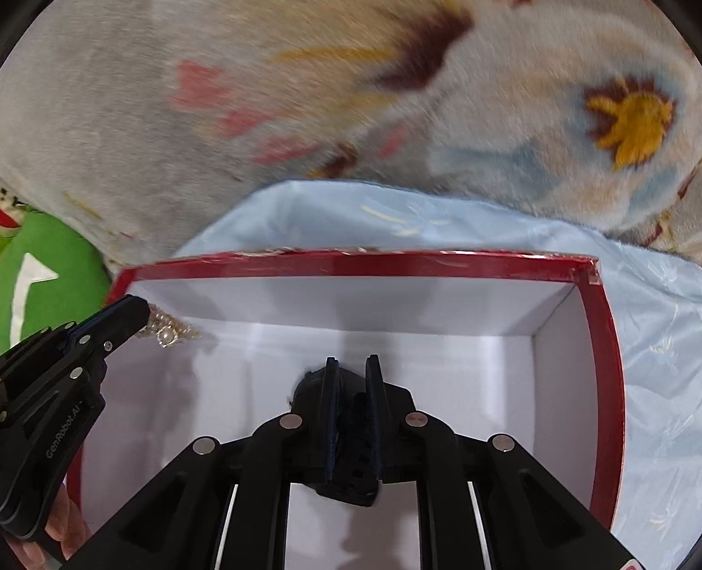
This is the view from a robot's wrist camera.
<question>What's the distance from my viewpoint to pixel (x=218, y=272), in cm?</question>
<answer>Roughly 16.0 cm</answer>
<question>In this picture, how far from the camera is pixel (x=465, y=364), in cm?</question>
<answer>Roughly 16.8 cm</answer>
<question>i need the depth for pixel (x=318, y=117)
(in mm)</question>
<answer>Roughly 132 mm</answer>
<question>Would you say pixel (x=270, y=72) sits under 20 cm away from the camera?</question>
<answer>Yes</answer>
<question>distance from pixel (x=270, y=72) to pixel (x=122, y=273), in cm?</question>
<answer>Roughly 20.1 cm</answer>
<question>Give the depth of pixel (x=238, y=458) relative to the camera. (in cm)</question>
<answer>Roughly 6.1 cm</answer>
